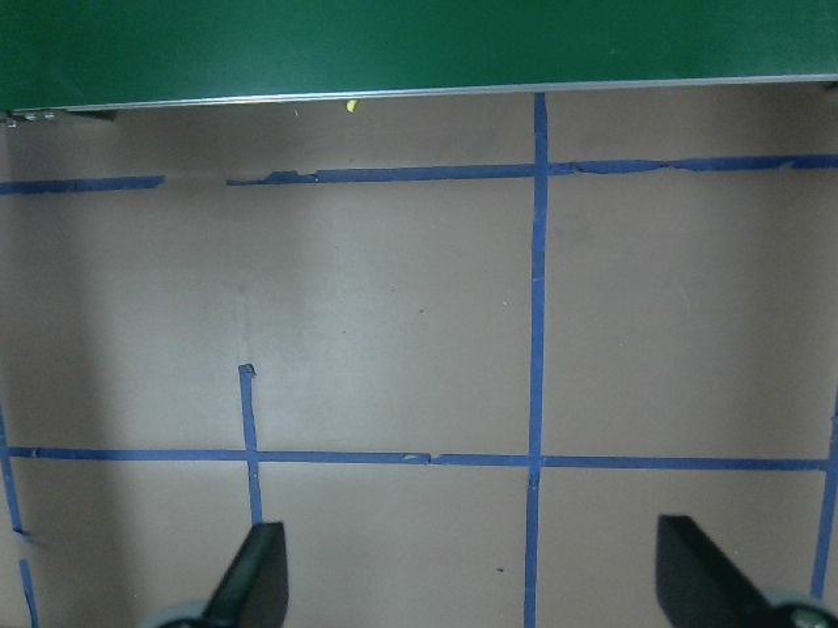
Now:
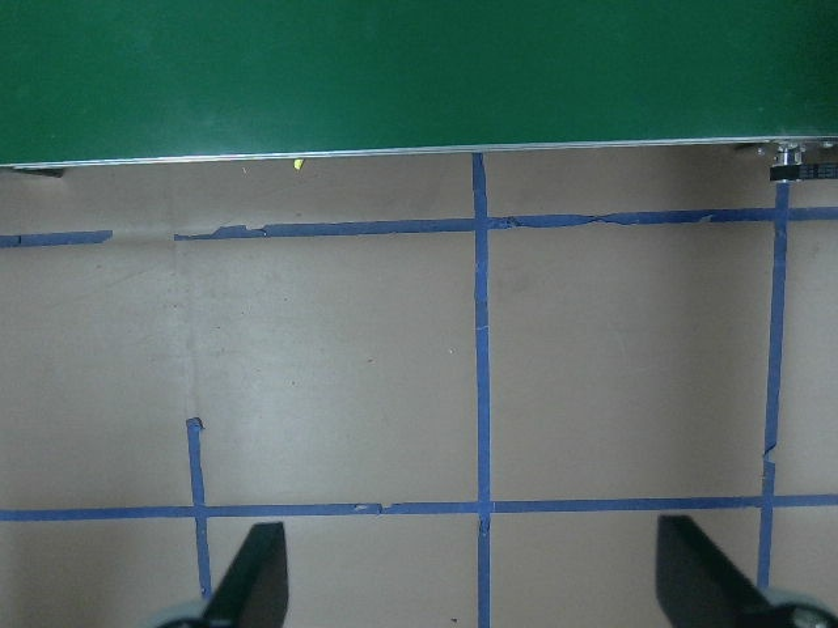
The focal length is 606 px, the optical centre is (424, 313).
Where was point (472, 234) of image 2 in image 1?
[531, 181]
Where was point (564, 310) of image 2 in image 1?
[627, 262]
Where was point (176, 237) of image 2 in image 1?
[228, 182]
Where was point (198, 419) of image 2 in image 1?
[250, 366]
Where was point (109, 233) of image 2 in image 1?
[161, 178]
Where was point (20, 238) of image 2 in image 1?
[76, 183]
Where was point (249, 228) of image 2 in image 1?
[301, 173]
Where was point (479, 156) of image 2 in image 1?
[542, 96]
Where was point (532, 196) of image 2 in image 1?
[596, 140]
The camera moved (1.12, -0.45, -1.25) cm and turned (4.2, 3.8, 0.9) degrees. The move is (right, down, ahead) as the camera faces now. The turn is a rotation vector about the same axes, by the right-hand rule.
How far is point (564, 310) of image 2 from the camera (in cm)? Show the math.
In image 1: (627, 262)
Lens distortion: small
With the camera's turn undone = (627, 262) rotated by (-4.2, -3.8, -0.9) degrees = (582, 304)
Parallax in x = 582 - 564 = 18 px
Pixels from centre = 582 - 424 = 158 px
Depth = (focal length * move right - pixels from centre * move ahead) / parallax = (606 * 1.12 - 158 * (-1.25)) / 18 = (678.72 - (-197.5)) / 18 = 876.22 / 18 = 48.7 cm
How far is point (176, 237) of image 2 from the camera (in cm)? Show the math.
In image 1: (228, 182)
Lens distortion: small
With the camera's turn undone = (228, 182) rotated by (-4.2, -3.8, -0.9) degrees = (184, 229)
Parallax in x = 184 - 176 = 8 px, too small to triangulate
Depth: about 49.6 cm
